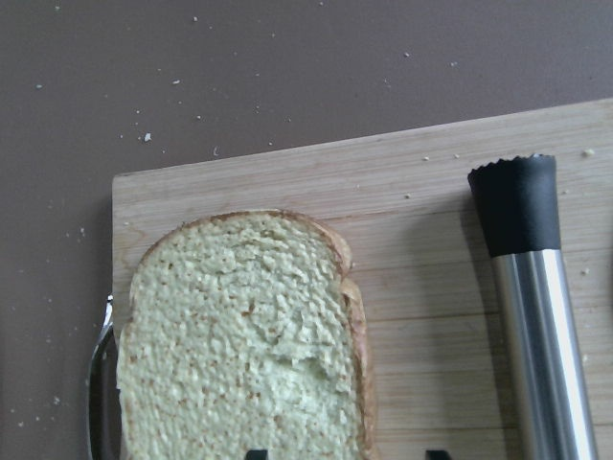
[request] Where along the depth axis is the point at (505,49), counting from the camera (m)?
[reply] 0.220m
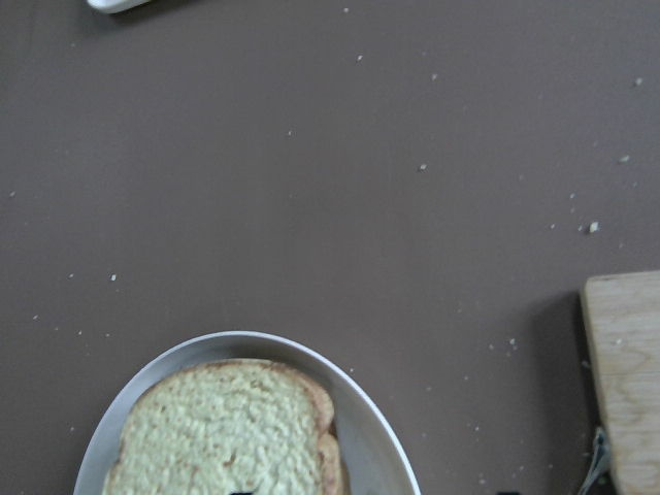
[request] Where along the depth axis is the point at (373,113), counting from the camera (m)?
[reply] 0.286m
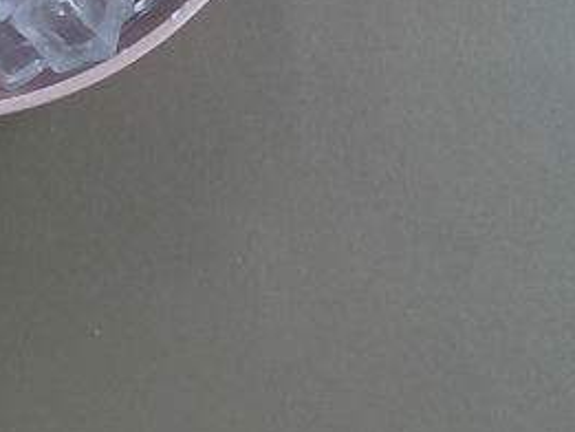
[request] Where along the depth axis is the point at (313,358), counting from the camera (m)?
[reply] 0.357m
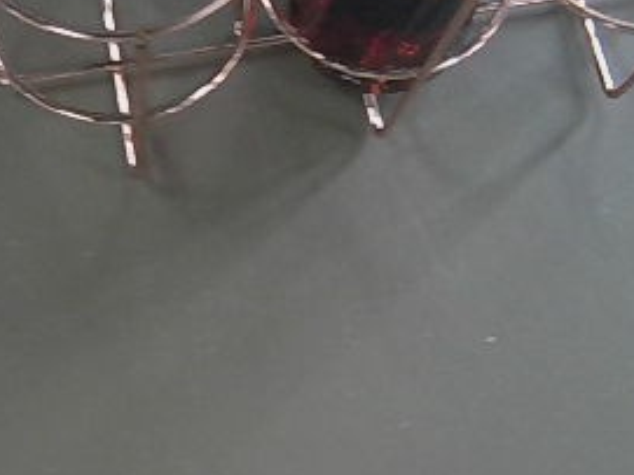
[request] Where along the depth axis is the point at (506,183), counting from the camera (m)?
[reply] 0.411m
